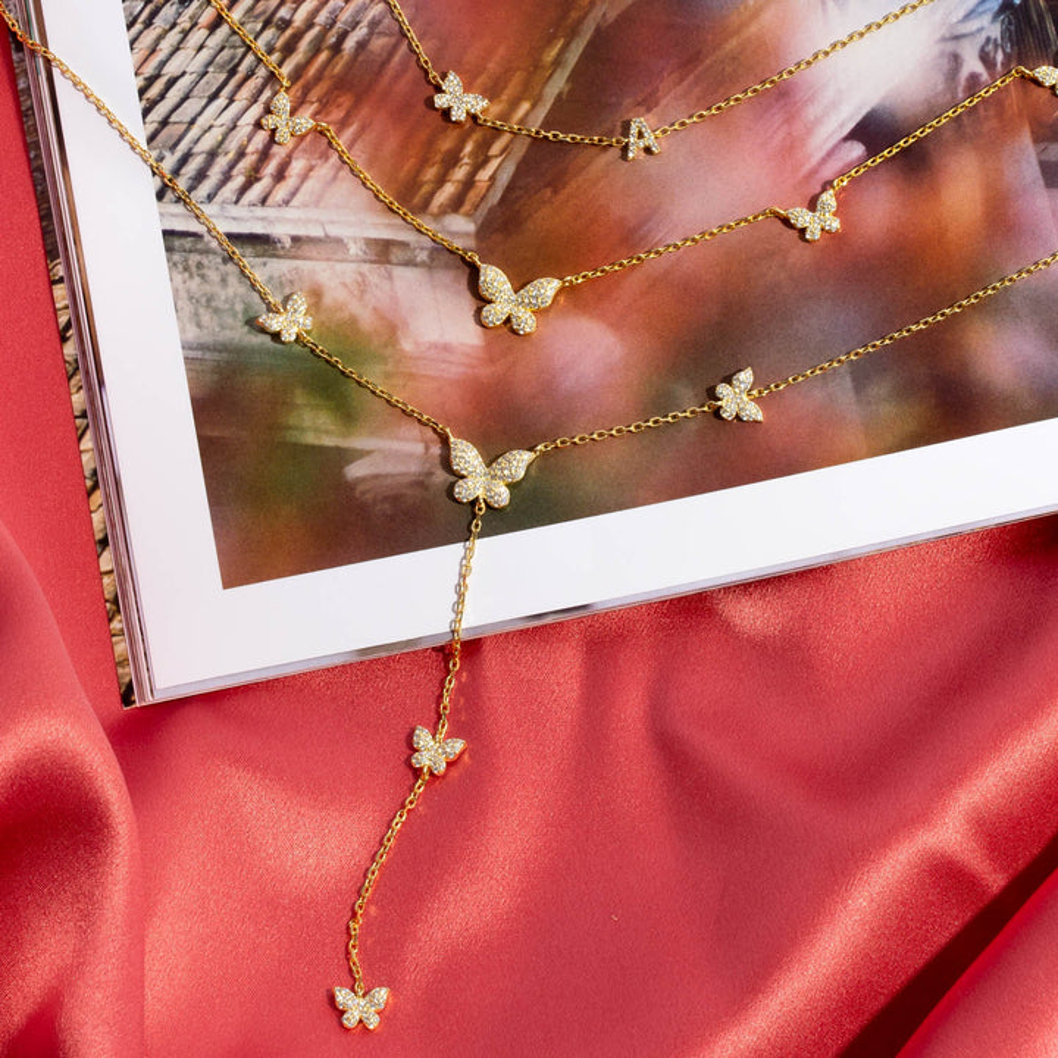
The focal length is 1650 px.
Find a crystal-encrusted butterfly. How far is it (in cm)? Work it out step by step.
Position in the image: (513, 300)
Edges: (478, 288), (548, 304)
Size in pixels = √((548 - 478)² + (304 - 288)²) = 72 px
Physical size ≈ 1.1 cm
Depth = focal length × physical size / size in pixels = 1650 × 1.1 / 72 = 25.2 cm
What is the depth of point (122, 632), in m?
0.250
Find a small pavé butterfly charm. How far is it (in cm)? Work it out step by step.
Position in the image: (485, 475)
Edges: (451, 468), (523, 476)
Size in pixels = √((523 - 451)² + (476 - 468)²) = 72 px
Physical size ≈ 1.1 cm
Depth = focal length × physical size / size in pixels = 1650 × 1.1 / 72 = 25.2 cm
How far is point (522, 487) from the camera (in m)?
0.256
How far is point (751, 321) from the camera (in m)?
0.261
